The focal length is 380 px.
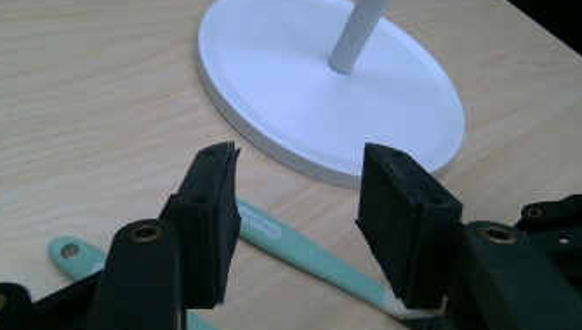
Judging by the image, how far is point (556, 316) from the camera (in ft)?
0.183

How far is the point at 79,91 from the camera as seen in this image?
0.208 meters

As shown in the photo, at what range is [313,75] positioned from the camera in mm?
269

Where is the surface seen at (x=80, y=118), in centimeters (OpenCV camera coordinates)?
(-11.3, -2.5, 19.8)

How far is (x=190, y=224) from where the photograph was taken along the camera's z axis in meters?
0.078

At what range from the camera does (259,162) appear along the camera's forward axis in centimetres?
21.9

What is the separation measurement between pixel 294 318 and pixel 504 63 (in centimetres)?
37.5

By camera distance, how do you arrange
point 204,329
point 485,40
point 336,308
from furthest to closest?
point 485,40, point 336,308, point 204,329

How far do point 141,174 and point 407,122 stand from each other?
182 mm

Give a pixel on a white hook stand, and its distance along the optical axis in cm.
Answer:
[324, 89], 26.3 cm

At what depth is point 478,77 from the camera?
1.225ft

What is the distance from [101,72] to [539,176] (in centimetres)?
32.6

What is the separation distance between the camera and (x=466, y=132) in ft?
1.008

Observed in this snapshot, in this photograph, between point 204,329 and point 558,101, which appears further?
point 558,101

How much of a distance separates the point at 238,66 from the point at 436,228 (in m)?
0.196

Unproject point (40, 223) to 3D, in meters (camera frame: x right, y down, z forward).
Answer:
(-0.109, 0.025, 0.158)

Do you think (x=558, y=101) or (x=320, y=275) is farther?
(x=558, y=101)

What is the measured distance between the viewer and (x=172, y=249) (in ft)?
0.225
